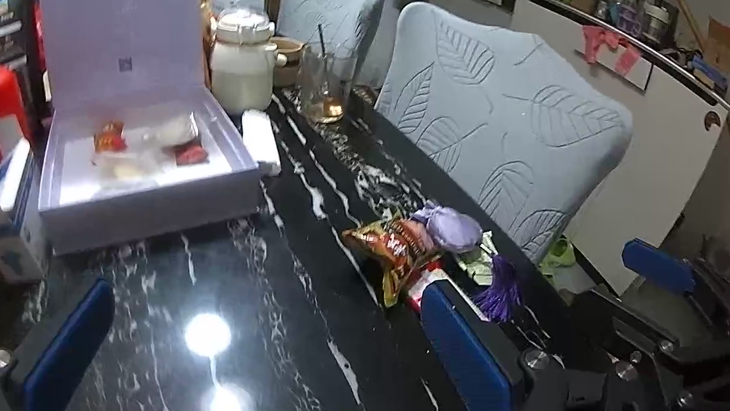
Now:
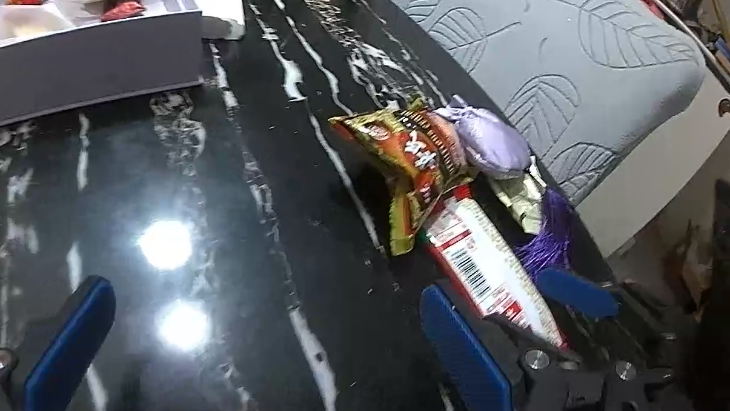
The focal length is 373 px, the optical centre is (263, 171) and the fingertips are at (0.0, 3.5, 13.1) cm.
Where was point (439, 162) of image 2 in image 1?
[409, 250]
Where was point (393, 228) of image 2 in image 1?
[384, 292]
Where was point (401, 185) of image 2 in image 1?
[387, 266]
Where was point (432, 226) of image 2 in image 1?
[411, 288]
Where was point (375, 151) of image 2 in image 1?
[369, 249]
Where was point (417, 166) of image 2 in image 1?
[395, 255]
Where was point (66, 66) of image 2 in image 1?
[171, 205]
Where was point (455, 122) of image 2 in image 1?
[427, 220]
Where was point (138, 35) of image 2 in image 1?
[218, 186]
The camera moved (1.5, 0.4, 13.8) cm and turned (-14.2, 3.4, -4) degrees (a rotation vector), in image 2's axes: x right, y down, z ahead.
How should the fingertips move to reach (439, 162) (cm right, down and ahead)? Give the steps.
In image 1: (409, 250)
Lens distortion: small
Without the rotation = (409, 250) rotated by (14.2, -3.4, 4) degrees = (378, 165)
Parallax in x = 378 - 439 = -61 px
Pixels from centre = 378 - 263 = 115 px
Depth = (focal length * move right - pixels from centre * move ahead) / parallax = (373 * 1.5 - 115 * 13.8) / (-61) = (559.5 - 1587) / (-61) = -1027.5 / (-61) = 16.8 cm
Right of the camera ≈ 8.5 cm
Down from the camera ≈ -0.5 cm
Offset = (right, down, depth) - fingertips = (8.5, -0.5, 16.8) - (0.0, 3.5, 13.1) = (8.5, -4.0, 3.7) cm
Would the fingertips close on that exact spot? no
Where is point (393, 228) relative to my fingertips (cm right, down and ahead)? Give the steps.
In image 1: (384, 292)
Lens distortion: too large to triangulate
Estimated depth ≈ 17.8 cm
Right of the camera ≈ 6.5 cm
Down from the camera ≈ 2.8 cm
Offset = (right, down, depth) - fingertips = (6.5, 2.8, 17.8) - (0.0, 3.5, 13.1) = (6.5, -0.7, 4.7) cm
Would the fingertips close on that exact spot? no
